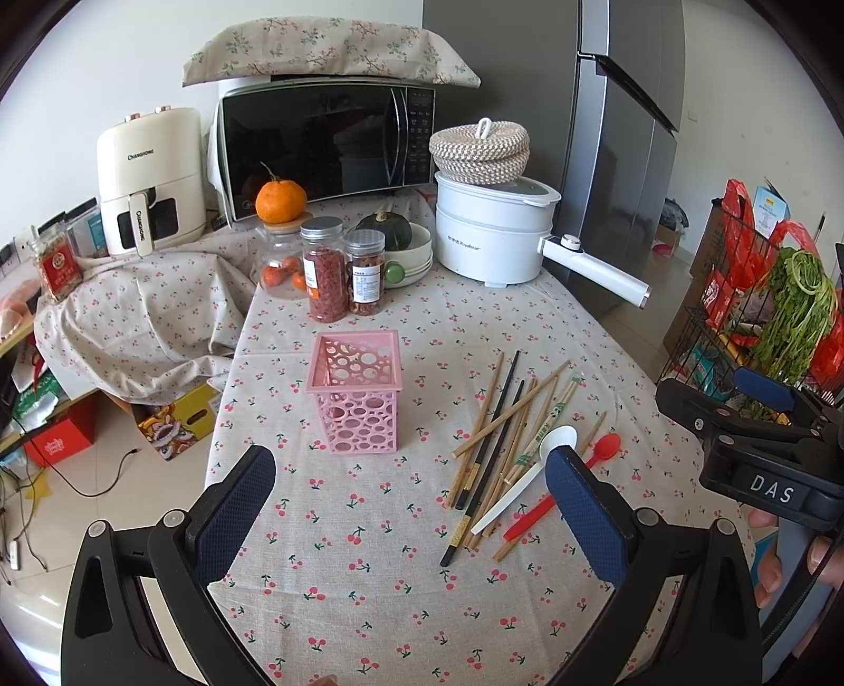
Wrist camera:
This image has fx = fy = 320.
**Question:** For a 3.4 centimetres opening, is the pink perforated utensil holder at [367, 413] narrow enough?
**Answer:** No

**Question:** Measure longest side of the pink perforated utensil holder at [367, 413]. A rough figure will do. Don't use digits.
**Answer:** Twelve centimetres

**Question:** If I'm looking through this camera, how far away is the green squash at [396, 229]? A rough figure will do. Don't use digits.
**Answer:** Fifty-two centimetres

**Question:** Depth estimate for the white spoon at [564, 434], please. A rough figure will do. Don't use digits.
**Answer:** Thirty-two centimetres

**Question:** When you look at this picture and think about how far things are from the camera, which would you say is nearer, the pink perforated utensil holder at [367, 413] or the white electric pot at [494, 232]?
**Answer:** The pink perforated utensil holder

